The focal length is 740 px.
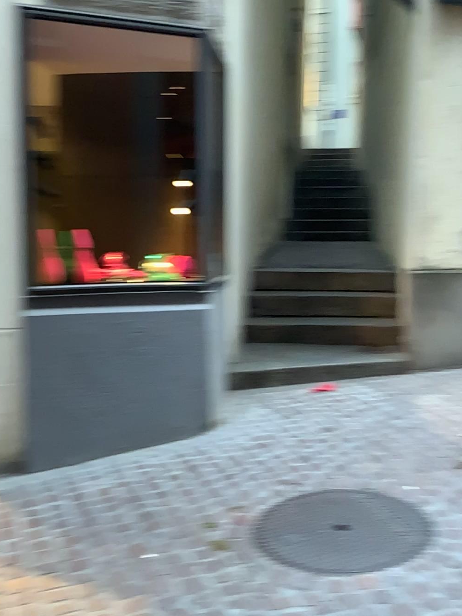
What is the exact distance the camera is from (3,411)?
389 centimetres

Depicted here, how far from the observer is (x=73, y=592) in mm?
2626

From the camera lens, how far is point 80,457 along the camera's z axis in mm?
4007

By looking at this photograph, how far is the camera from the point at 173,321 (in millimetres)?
4190

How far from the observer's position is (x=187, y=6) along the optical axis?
4100 mm

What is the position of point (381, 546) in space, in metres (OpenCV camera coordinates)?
(0.56, 0.90, 2.77)

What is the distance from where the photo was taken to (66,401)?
3982mm

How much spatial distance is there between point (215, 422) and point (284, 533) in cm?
152

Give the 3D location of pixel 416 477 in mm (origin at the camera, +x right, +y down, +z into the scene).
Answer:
(844, 774, 3352)

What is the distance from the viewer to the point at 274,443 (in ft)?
12.9

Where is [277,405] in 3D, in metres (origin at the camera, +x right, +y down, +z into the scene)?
(0.29, 0.60, 4.61)

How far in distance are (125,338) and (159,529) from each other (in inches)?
51.5

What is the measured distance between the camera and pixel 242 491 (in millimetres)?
3352

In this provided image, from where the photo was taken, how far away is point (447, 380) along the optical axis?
16.0 ft
